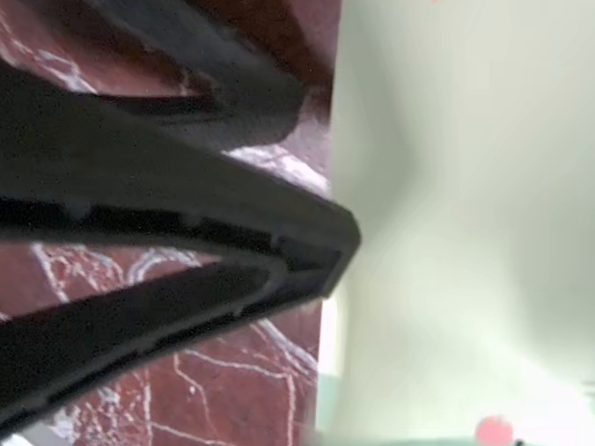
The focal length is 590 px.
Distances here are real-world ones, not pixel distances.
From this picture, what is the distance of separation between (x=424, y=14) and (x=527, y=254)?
4.6cm

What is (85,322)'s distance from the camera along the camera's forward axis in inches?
3.61

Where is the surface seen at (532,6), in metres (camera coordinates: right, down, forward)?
(0.038, -0.032, 0.088)

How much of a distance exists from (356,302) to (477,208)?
33 millimetres

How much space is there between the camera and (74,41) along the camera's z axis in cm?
14.2

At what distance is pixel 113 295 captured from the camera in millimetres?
94

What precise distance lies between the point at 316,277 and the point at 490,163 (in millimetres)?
37

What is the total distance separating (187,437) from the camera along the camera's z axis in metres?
0.189

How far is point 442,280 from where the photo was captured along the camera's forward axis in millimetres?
118

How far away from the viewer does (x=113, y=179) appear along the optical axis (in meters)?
0.064

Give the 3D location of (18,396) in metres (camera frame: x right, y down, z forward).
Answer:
(-0.036, 0.021, 0.086)

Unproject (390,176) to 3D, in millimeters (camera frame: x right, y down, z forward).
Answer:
(18, -9, 112)

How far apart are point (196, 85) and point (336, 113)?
0.119 ft

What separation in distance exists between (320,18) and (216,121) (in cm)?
2.9

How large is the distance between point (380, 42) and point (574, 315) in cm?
6.1

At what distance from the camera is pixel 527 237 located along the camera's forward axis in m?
0.107

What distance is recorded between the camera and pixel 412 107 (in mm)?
105

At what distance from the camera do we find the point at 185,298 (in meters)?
0.094
